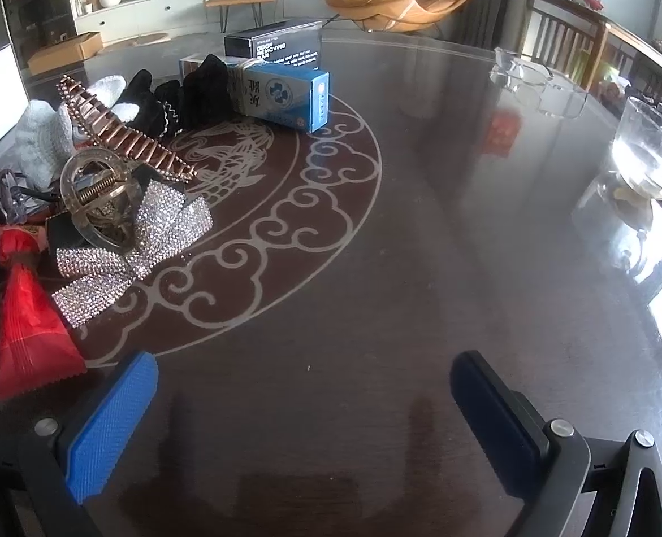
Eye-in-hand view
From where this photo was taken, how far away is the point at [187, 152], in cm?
23.9 centimeters
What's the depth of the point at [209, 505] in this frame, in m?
0.105 meters
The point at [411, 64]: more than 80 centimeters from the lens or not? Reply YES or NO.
NO
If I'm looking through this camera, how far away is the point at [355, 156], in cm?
24.5 centimeters
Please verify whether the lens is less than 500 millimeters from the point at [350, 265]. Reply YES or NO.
YES
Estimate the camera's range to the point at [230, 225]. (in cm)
19.5 centimeters
